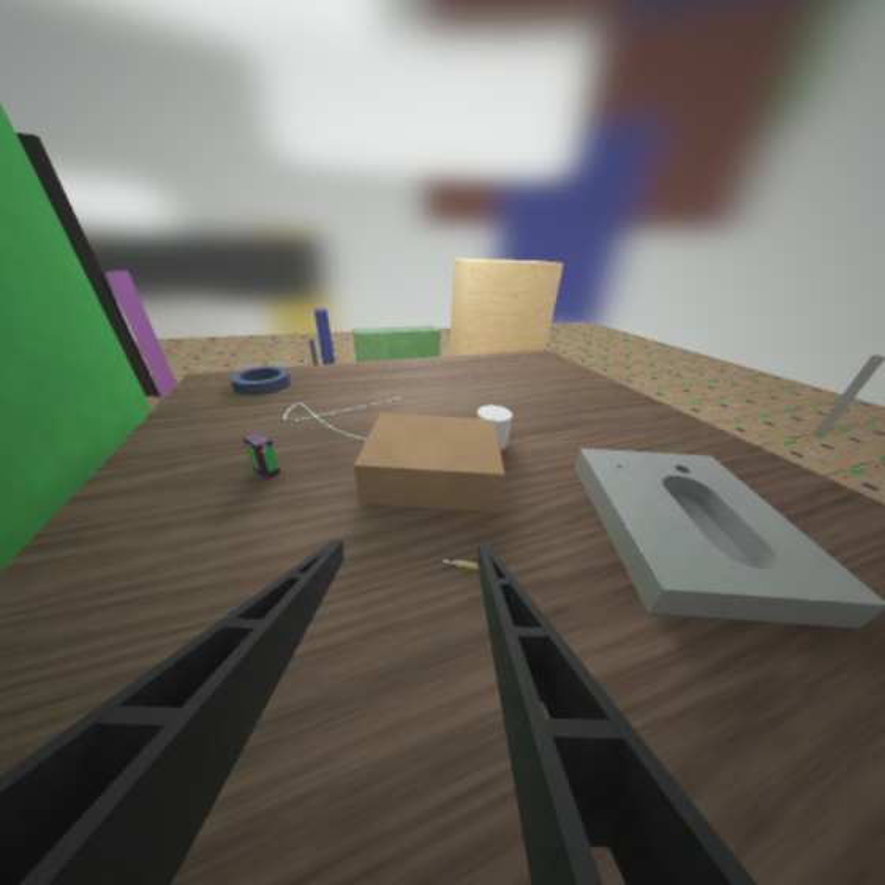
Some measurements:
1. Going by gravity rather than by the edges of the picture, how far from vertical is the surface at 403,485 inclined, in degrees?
~0 degrees.
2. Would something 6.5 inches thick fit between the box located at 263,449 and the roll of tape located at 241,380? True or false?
True.
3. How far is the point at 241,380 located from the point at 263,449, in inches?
~12.8 inches.
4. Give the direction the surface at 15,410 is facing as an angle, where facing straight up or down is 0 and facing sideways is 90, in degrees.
~90 degrees.
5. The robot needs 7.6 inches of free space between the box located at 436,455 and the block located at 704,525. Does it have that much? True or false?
False.
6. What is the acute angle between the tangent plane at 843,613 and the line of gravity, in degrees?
~0 degrees.
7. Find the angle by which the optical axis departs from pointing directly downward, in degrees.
~58 degrees.
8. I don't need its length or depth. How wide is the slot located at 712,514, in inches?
~2.2 inches.
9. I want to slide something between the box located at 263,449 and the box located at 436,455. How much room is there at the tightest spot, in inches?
~4.6 inches.
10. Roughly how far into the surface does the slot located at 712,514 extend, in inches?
~1.1 inches.
